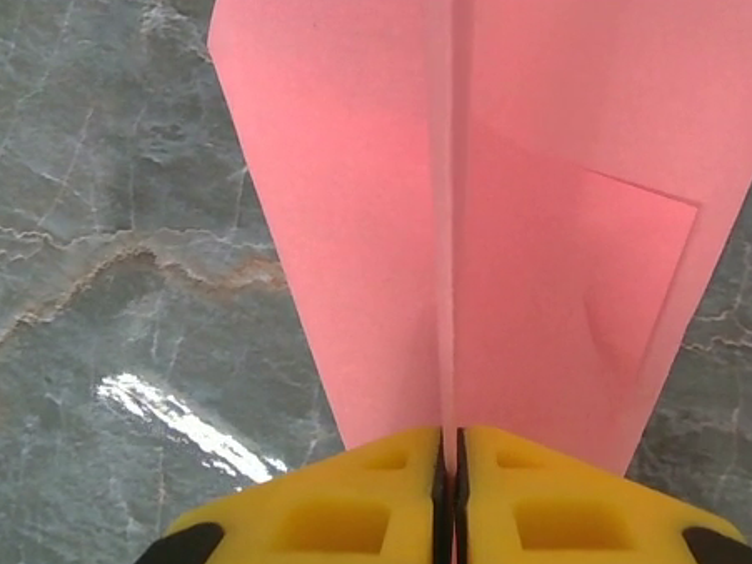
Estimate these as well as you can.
How big is the gap between the gripper tips and the paper seen at (511, 39)? Report lengths in millimeters. Leave out the unit.

65

